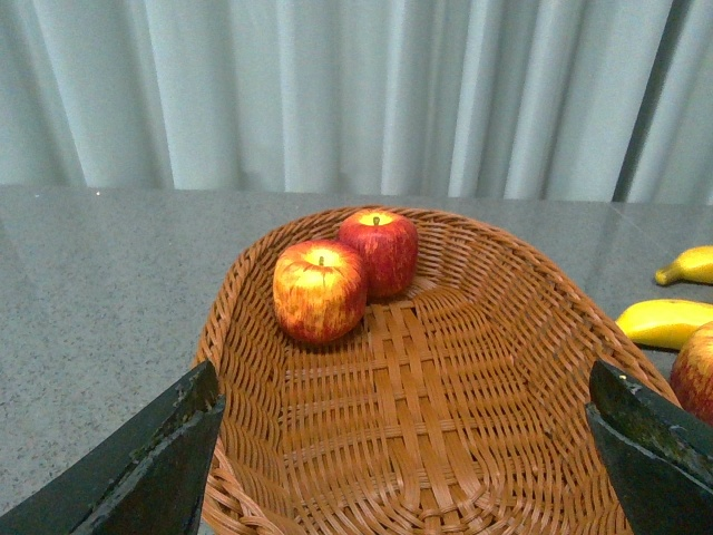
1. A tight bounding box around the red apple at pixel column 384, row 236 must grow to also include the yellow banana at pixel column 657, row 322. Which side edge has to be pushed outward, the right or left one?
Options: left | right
right
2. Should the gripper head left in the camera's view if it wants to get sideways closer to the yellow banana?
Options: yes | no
no
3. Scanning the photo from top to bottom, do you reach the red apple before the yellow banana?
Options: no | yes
yes
